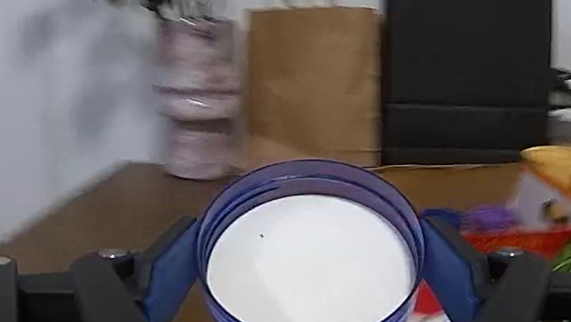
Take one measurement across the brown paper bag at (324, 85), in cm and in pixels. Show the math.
Physical size ≈ 20.5 cm
Edges: (246, 85), (378, 85)
Size in the image = 378 - 246 = 132 px
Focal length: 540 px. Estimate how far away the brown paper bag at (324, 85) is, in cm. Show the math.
Distance = focal length × physical size / size in the image = 540 × 20.5 / 132 = 83.9 cm
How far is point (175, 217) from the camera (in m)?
0.63
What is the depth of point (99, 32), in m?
0.88
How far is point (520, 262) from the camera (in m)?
0.10
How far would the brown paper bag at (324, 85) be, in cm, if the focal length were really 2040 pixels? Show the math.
Distance = focal length × physical size / size in the image = 2040 × 20.5 / 132 = 316.8 cm
